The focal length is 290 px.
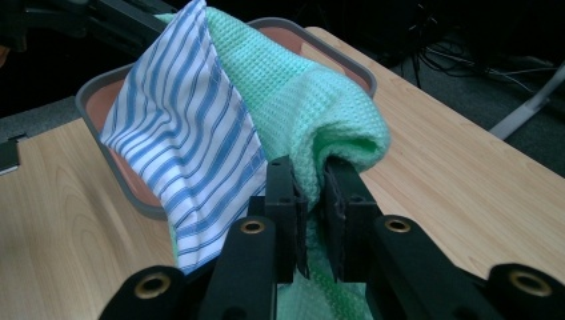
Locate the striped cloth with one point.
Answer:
(185, 140)

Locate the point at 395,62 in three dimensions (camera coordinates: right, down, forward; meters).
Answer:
(0.625, -0.540, 1.595)

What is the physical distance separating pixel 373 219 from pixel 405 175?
30.4 centimetres

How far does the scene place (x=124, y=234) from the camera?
0.954 ft

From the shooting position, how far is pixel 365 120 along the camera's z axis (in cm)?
9.0

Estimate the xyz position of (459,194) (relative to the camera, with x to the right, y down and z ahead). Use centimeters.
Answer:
(20.4, 4.0, 33.2)

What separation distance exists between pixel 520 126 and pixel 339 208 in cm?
171.3

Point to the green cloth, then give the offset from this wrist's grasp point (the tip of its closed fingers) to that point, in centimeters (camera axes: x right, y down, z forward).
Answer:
(307, 114), offset (-0.1, -2.1, -2.1)

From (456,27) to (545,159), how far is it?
1.012m

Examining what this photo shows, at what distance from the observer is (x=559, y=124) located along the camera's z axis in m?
1.376

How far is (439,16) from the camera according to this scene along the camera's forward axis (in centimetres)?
156.7

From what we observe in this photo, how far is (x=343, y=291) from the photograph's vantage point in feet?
0.272

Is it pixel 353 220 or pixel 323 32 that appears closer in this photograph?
pixel 353 220

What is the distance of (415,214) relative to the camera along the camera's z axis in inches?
12.39

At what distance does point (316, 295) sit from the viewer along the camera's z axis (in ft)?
0.277

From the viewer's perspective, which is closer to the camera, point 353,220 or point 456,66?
point 353,220

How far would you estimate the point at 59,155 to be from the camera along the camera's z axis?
348 millimetres

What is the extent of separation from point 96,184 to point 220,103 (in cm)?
29.4

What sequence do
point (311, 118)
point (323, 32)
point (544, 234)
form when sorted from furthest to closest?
point (323, 32) → point (544, 234) → point (311, 118)
